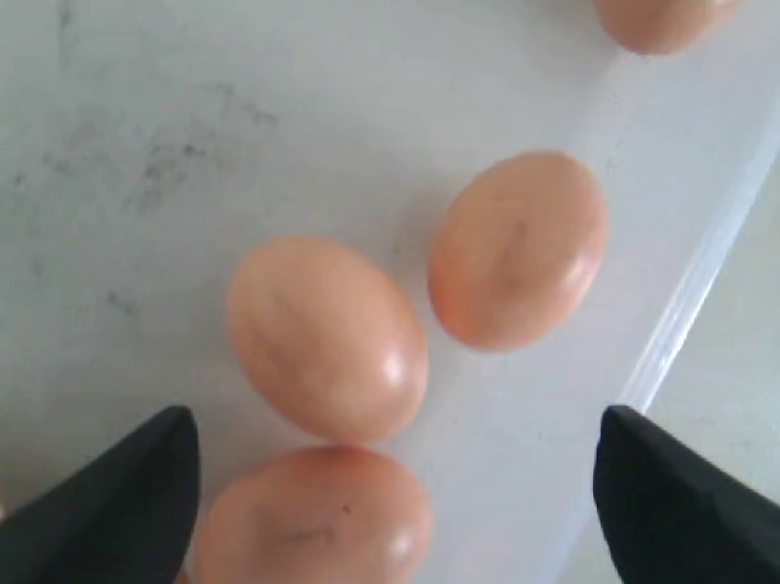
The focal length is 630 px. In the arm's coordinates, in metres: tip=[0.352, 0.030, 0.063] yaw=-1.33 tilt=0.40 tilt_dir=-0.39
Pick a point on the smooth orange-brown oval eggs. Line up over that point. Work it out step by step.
Smooth orange-brown oval eggs: at (328, 334)
Spot straight below the gripper: (375, 414)
Offset right in the image ≈ -0.012 m
Offset up in the image ≈ 0.018 m
Image right, in the arm's axes = (cos(yaw), sin(yaw)) = (cos(-1.33), sin(-1.33)) = (0.238, -0.971)
Image up, in the arm's axes = (-sin(yaw), cos(yaw)) = (0.971, 0.238)
Move = offset right · image right + offset up · image up = -0.012 · (0.238, -0.971) + 0.018 · (0.971, 0.238) = (0.015, 0.016) m
New position = tip + move = (0.352, 0.030) + (0.015, 0.016) = (0.367, 0.046) m
Distance to move = √(0.015² + 0.016²) = 0.022 m
Already lined up (within 0.02 m)? 0.022 ≥ 0.02, so no
